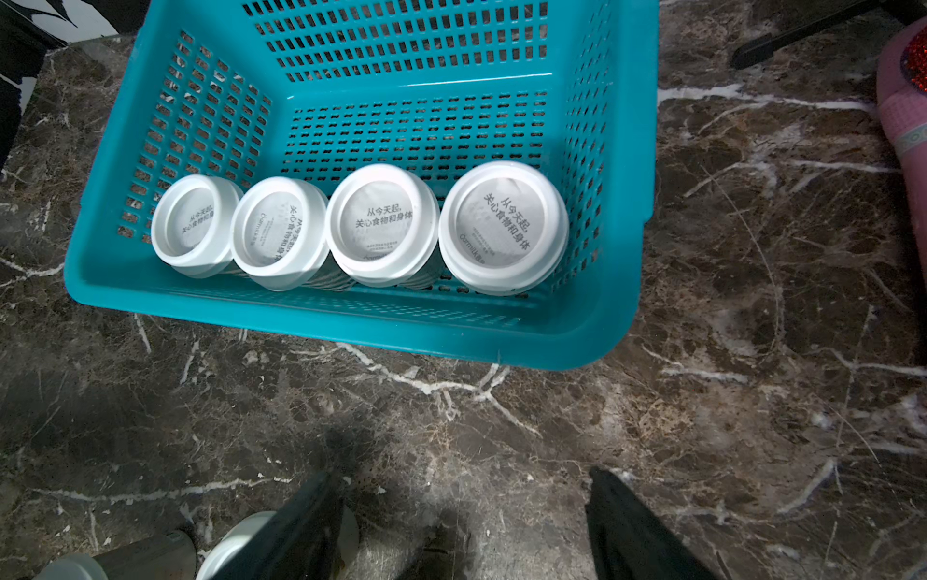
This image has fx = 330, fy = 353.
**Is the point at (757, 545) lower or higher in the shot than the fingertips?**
The point at (757, 545) is lower in the shot.

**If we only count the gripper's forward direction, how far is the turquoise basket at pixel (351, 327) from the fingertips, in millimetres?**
Roughly 73 mm ahead of the tips.

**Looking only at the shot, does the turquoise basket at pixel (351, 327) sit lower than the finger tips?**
No.

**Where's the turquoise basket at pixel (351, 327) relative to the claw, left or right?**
I'd say left.

